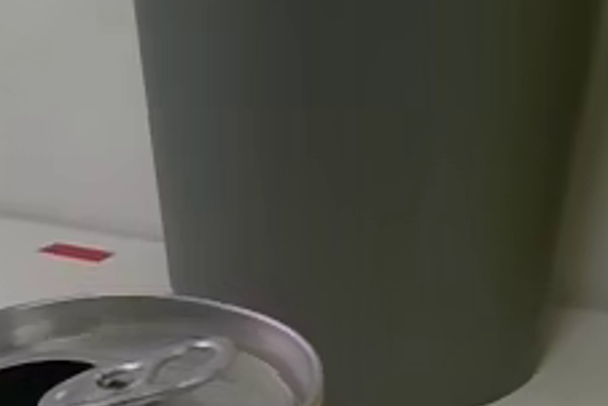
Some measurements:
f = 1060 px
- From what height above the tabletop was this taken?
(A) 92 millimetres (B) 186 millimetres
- (B) 186 millimetres
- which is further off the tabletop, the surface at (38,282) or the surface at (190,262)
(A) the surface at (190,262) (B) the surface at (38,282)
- (A) the surface at (190,262)
